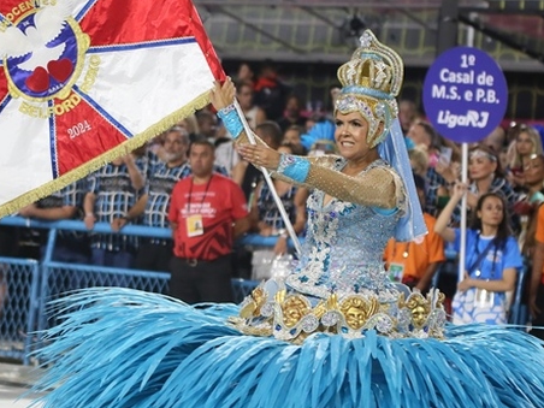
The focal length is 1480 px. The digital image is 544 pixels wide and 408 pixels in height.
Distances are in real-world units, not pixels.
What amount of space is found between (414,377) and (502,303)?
4670 mm

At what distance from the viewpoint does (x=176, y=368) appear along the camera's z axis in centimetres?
550

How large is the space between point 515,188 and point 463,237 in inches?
84.1

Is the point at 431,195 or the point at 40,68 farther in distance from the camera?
the point at 431,195

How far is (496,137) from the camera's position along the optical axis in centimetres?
1320

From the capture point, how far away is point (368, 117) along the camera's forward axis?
5815 mm

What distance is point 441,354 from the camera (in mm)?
5430

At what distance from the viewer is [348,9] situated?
819 inches

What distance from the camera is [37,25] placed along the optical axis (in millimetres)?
6471

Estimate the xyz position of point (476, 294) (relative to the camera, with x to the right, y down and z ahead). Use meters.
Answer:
(1.33, 0.59, 9.84)

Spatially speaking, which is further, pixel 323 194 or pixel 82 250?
pixel 82 250

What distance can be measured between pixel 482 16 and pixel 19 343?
1008 centimetres

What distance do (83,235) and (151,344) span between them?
19.7 feet

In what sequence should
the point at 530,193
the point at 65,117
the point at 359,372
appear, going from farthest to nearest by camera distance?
1. the point at 530,193
2. the point at 65,117
3. the point at 359,372

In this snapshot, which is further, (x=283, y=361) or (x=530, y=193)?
(x=530, y=193)

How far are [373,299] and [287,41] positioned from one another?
16402 mm

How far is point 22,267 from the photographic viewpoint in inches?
448

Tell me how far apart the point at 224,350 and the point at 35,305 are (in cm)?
605

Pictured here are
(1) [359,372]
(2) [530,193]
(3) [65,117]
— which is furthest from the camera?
(2) [530,193]

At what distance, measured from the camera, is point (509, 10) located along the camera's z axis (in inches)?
619

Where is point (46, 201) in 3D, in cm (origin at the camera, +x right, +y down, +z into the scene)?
(-178, -2, 1159)

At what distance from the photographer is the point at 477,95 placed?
1057 centimetres

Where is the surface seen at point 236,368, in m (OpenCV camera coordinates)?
(-0.13, 0.59, 5.33)
